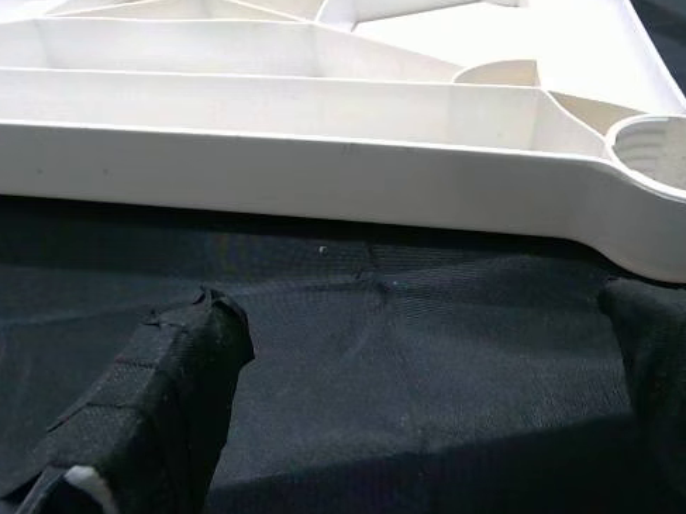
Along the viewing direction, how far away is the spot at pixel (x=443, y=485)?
about 0.148 meters

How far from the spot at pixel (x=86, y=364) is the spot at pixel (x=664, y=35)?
about 0.381 meters

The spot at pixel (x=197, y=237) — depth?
about 0.231 meters

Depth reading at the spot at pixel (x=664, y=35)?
about 0.363 meters

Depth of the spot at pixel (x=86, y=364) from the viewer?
about 0.187 meters

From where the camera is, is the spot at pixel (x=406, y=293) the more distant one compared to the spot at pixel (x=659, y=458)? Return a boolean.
true

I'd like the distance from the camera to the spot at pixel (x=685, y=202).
about 0.169 meters

